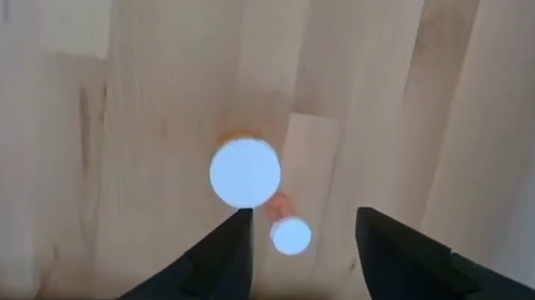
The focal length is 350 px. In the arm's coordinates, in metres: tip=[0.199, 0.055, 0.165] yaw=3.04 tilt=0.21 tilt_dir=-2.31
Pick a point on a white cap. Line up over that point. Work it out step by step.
White cap: at (244, 165)
Going straight down, the gripper lands at: (267, 158)
Offset right in the image ~ -0.015 m
Offset up in the image ~ -0.004 m
Image right, in the arm's axes = (cos(yaw), sin(yaw)) = (cos(3.04), sin(3.04)) = (-0.995, 0.101)
Image up, in the arm's axes = (-sin(yaw), cos(yaw)) = (-0.101, -0.995)
Move = offset right * image right + offset up * image up = -0.015 * (-0.995, 0.101) + (-0.004) * (-0.101, -0.995) = (0.015, 0.002) m
Goal = tip + move = (0.199, 0.055) + (0.015, 0.002) = (0.214, 0.057) m
Length of the move = sqrt(0.015**2 + 0.002**2) = 0.015 m
Already lined up (within 0.02 m)? 0.015 < 0.02, so yes
